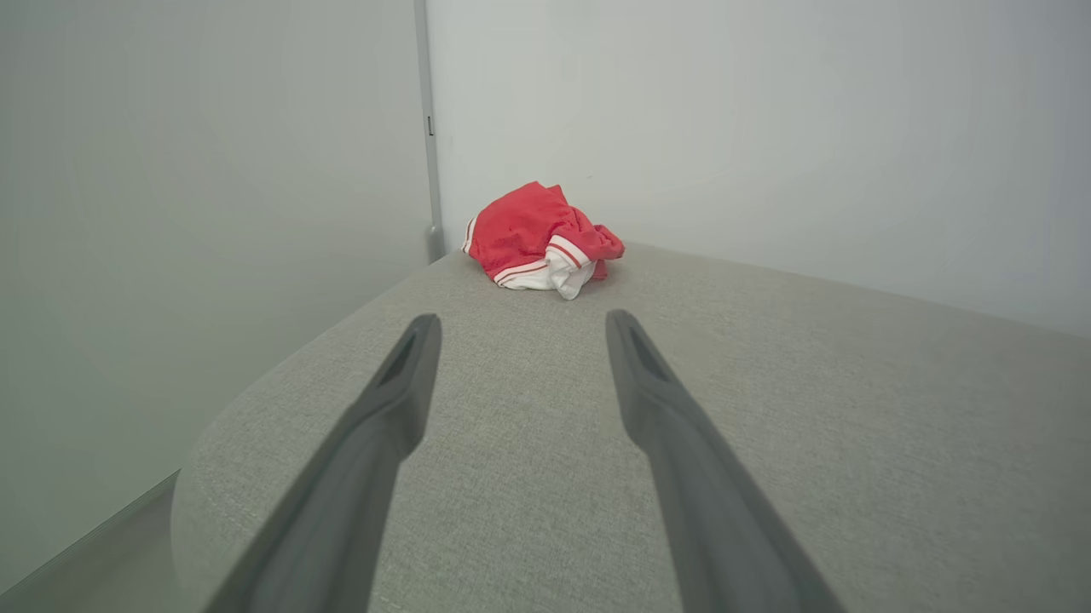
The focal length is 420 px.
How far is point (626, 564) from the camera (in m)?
0.209
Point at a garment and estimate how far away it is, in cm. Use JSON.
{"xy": [555, 241], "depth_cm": 40.0}
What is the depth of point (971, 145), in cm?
52.9
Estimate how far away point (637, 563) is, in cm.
20.9
